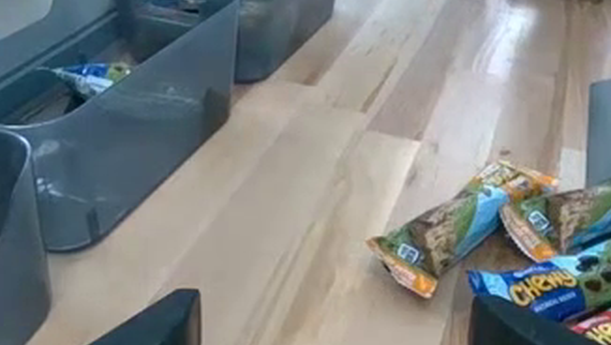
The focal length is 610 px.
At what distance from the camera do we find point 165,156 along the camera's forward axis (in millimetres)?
360

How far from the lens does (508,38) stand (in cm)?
55.5

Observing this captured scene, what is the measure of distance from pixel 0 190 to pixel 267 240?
0.435ft

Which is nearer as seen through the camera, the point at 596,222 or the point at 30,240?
the point at 30,240

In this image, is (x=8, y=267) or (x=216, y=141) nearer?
(x=8, y=267)

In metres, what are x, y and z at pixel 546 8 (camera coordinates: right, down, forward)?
(0.238, -0.161, 0.618)

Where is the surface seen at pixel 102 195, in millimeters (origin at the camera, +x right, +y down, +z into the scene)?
(-106, 12, 313)

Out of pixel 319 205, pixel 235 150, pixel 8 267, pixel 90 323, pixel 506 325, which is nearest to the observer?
pixel 506 325

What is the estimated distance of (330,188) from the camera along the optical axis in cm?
36.5

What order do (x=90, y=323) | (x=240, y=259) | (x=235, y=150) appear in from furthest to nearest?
(x=235, y=150), (x=240, y=259), (x=90, y=323)

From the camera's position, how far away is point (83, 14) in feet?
1.471

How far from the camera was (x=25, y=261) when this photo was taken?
25.2 cm

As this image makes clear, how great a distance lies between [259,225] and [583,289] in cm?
16.5

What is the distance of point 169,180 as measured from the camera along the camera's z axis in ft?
1.203

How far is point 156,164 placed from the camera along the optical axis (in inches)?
13.89

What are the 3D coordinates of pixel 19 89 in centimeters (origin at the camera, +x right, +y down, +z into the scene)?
(-18.8, -5.4, 39.8)

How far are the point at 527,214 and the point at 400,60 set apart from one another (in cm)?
22.2

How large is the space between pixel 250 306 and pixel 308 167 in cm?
11.9

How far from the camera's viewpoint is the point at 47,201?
0.283m

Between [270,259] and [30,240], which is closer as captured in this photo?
[30,240]

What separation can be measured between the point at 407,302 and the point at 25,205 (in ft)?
0.582

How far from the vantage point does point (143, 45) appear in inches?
18.53

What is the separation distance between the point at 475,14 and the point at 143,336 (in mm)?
577
